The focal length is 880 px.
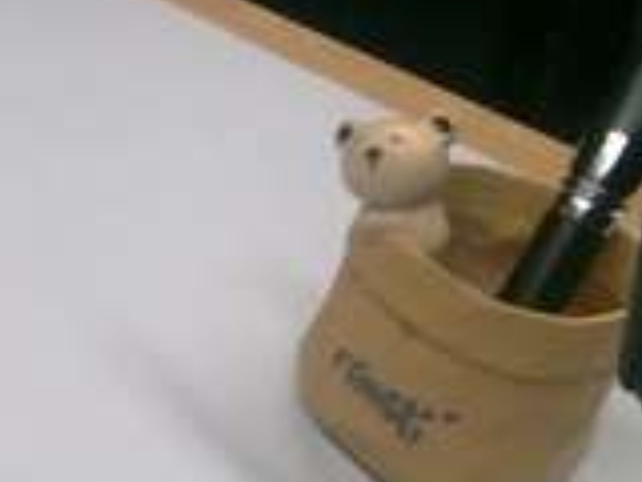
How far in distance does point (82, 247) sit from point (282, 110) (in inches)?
7.19

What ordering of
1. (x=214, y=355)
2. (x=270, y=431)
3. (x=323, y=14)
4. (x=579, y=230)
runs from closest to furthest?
(x=579, y=230)
(x=270, y=431)
(x=214, y=355)
(x=323, y=14)

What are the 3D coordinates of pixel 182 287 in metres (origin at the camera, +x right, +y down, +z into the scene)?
(-0.054, 0.018, 0.337)

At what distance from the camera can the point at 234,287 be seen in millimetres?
344

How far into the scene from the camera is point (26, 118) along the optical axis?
0.427m

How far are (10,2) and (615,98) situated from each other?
0.440 metres

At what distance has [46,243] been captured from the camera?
1.117 ft

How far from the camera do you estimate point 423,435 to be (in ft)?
0.827

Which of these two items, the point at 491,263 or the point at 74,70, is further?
the point at 74,70

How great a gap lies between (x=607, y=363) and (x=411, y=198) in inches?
2.41

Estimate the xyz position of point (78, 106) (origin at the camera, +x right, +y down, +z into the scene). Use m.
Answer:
(-0.129, -0.071, 0.450)

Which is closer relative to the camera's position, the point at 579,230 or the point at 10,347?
the point at 579,230

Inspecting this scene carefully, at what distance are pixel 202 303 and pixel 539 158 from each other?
0.827 feet

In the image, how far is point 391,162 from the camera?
0.775ft

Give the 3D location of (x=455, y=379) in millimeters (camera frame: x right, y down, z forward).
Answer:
(32, 35, 240)

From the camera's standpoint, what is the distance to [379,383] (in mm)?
256

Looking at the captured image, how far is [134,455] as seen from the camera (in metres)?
0.262

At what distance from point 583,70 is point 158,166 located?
4.764 ft

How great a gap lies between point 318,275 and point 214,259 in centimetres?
4.2

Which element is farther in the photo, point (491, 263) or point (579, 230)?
point (491, 263)

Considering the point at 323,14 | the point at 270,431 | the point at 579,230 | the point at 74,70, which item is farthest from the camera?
the point at 323,14

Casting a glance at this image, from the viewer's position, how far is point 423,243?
24.3 centimetres

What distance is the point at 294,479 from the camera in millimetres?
270
